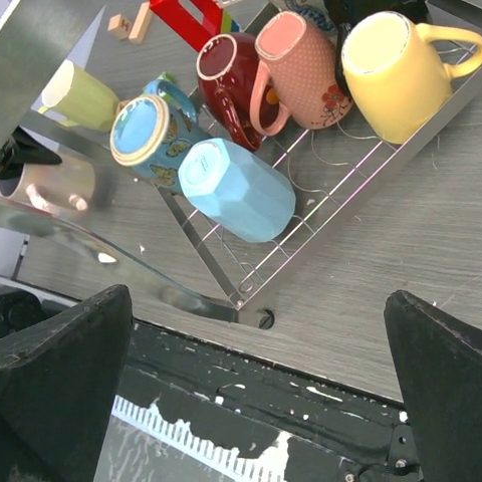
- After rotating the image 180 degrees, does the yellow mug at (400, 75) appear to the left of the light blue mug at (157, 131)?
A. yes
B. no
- A
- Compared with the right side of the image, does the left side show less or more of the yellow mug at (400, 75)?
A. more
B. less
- B
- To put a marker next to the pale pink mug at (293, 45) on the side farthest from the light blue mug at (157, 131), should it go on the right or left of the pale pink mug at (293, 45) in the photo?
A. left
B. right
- B
